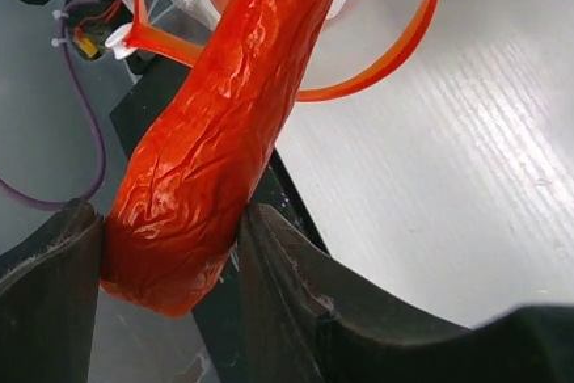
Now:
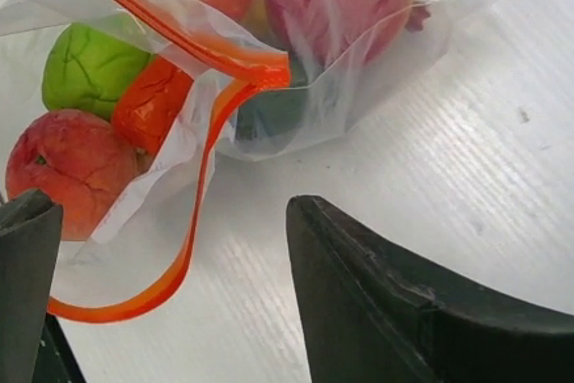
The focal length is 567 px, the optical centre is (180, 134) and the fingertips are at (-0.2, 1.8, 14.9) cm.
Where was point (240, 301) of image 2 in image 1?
[472, 109]
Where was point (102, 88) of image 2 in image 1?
out of view
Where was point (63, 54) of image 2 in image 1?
out of view
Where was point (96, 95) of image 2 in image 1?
out of view
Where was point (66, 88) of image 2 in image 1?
out of view
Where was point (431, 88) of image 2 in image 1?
out of view
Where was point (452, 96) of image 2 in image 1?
out of view
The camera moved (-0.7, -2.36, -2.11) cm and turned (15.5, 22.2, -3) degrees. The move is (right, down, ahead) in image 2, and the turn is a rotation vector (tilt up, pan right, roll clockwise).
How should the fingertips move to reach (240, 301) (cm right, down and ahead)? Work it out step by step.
Match in image 1: (472, 109)
Lens distortion: small
Corrected for the turn = (472, 109) rotated by (-15.5, -22.2, 3) degrees = (230, 269)
Parallax in y = 269 − 301 = -32 px
Pixels from centre = 269 − 134 = 135 px
Depth = (focal length × move down − pixels from centre × move ahead) / parallax = (567 × (-2.36) − 135 × (-2.11)) / (-32) = (-1338.12 − (-284.85)) / (-32) = -1053.27 / (-32) = 32.9 cm
Right of the camera = (x − centre x) × depth / focal length = (240 − 180) × 32.9 / 567 = 3.5 cm
Down from the camera = (y − centre y) × depth / focal length = (301 − 134) × 32.9 / 567 = 9.7 cm
Offset = (right, down, depth) − fingertips = (3.5, 9.7, 32.9) − (-0.2, 1.8, 14.9) = (3.7, 7.9, 18.0) cm
Between the fingers? no
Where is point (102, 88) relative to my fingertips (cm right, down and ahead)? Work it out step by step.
Match in image 1: out of view, so can't triangulate
Depth ≈ 25.6 cm
Right of the camera = (x − centre x) × depth / focal length = (102 − 180) × 25.6 / 567 = -3.5 cm
Down from the camera = (y − centre y) × depth / focal length = (88 − 134) × 25.6 / 567 = -2.1 cm
Offset = (right, down, depth) − fingertips = (-3.5, -2.1, 25.6) − (-0.2, 1.8, 14.9) = (-3.3, -3.9, 10.7) cm
Between the fingers? no
